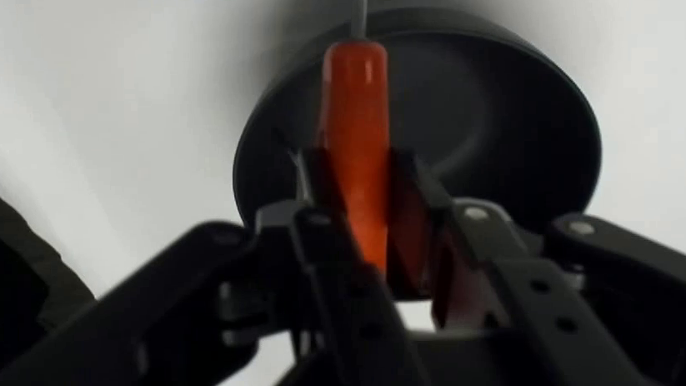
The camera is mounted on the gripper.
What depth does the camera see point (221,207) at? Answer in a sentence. From the lens, point (221,207) is about 406 millimetres away.
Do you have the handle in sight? Yes.
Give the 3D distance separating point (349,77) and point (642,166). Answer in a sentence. The real-world distance between point (349,77) and point (642,166) is approximately 256 millimetres.
